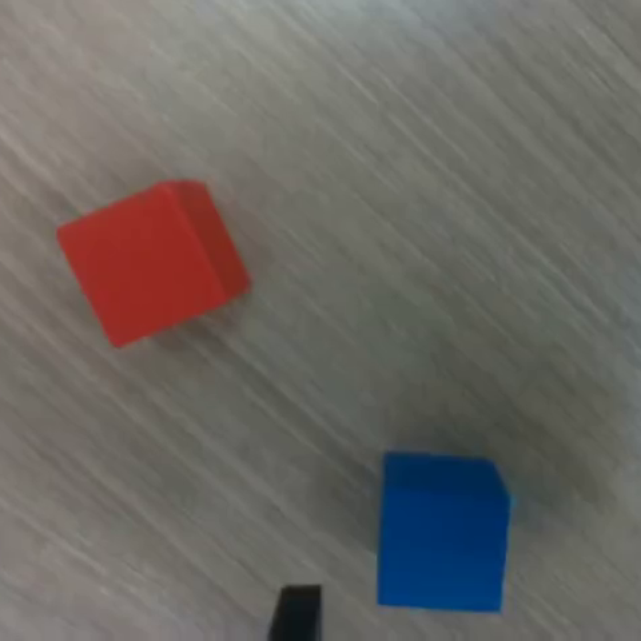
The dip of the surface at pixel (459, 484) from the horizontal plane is 89°.
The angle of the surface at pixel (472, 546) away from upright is 88°.
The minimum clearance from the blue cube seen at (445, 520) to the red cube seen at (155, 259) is 1.9 inches.
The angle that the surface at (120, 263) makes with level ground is 2°.
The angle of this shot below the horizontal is 80°.
